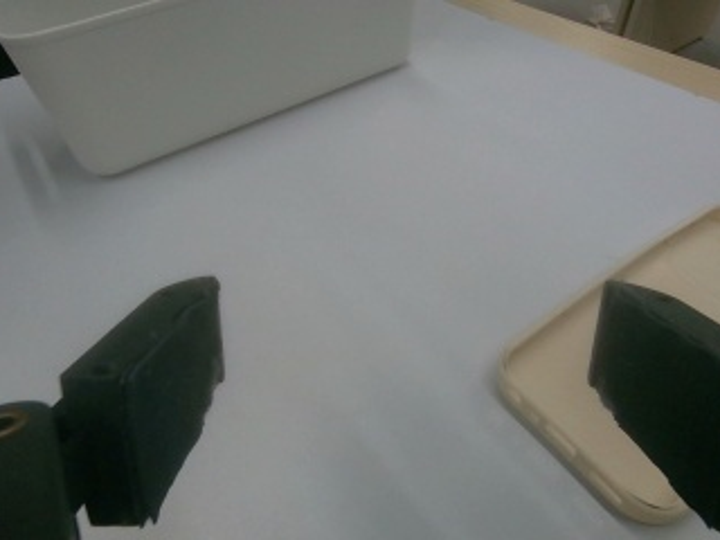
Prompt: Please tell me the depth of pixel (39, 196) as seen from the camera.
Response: 12.1 inches

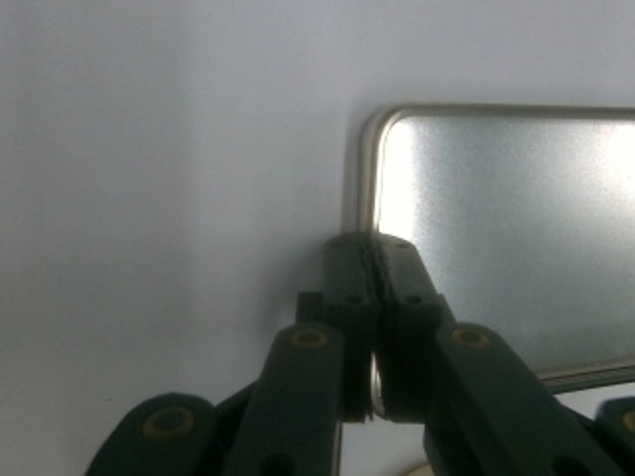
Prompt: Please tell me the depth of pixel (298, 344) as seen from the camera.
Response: 2.7 inches

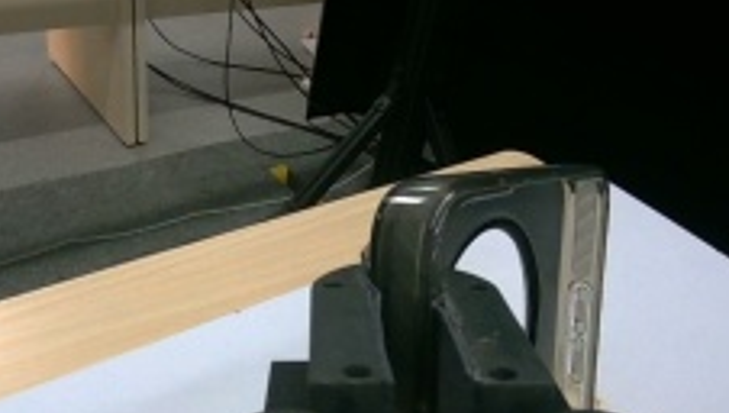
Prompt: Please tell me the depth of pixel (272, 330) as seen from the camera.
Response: 17.3 inches

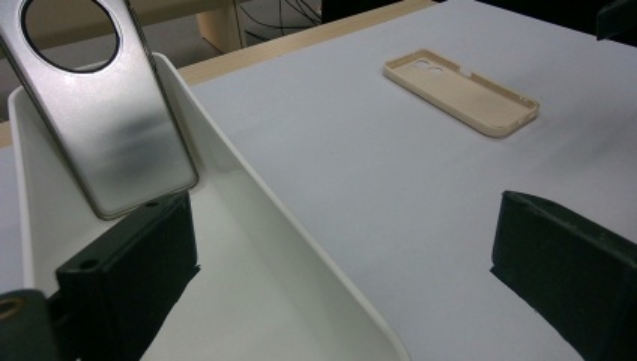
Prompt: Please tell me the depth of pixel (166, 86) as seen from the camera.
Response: 10.0 inches

